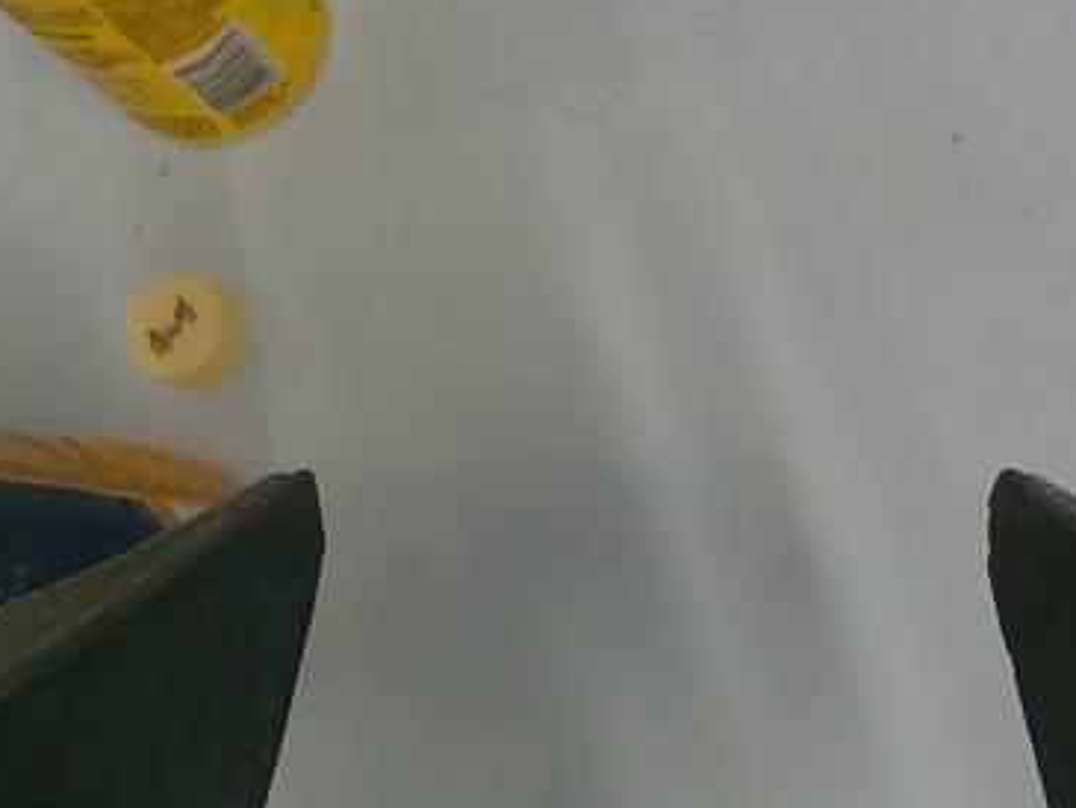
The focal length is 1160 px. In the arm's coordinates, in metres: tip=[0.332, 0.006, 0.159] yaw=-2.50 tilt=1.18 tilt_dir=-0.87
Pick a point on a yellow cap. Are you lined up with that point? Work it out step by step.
Yellow cap: pixel (184, 322)
Going straight down, the gripper lands at: (743, 603)
Gap right in the image ≈ -0.147 m
Gap up in the image ≈ 0.075 m
Image right, in the arm's axes = (cos(yaw), sin(yaw)) = (cos(-2.50), sin(-2.50)) = (-0.801, -0.598)
Image up, in the arm's axes = (-sin(yaw), cos(yaw)) = (0.598, -0.801)
Move = gap right × image right + gap up × image up = -0.147 × (-0.801, -0.598) + 0.075 × (0.598, -0.801) = (0.163, 0.028) m
Goal = tip + move = (0.332, 0.006) + (0.163, 0.028) = (0.495, 0.034) m
Distance to move = √(0.163² + 0.028²) = 0.165 m
Lined up (within 0.02 m)? 0.165 ≥ 0.02, so no
